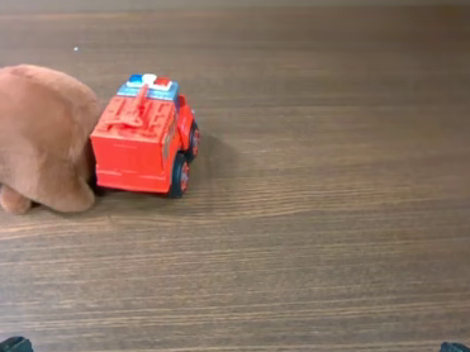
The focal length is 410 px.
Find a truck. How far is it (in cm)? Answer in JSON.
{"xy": [143, 133], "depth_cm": 25.8}
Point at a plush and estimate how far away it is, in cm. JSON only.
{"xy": [29, 134], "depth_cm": 26.0}
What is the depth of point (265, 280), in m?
0.270
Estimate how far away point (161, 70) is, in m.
0.447
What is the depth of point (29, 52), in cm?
45.8
